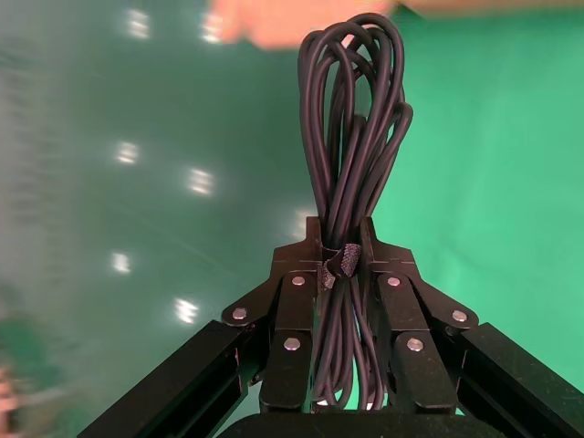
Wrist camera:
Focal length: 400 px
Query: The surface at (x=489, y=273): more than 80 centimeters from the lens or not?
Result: no
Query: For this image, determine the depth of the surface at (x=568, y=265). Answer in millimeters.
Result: Depth: 306 millimeters.
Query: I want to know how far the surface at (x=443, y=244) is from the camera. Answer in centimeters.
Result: About 36.9 centimeters from the camera.
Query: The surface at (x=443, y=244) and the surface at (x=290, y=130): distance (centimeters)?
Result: 21.3 centimeters or so.
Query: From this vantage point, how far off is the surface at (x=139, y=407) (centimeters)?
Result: Around 8.1 centimeters.
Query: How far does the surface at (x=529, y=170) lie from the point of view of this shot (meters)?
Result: It's 0.314 meters away.
